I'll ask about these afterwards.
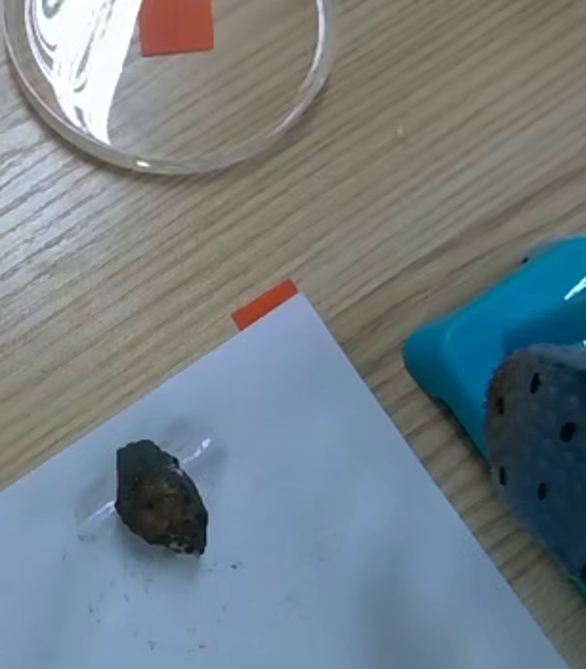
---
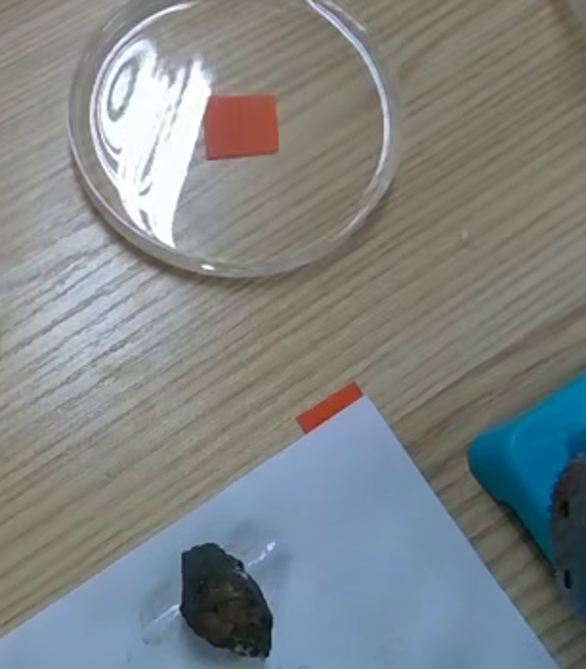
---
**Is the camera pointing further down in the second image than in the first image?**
no

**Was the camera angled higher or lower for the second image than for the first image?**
higher

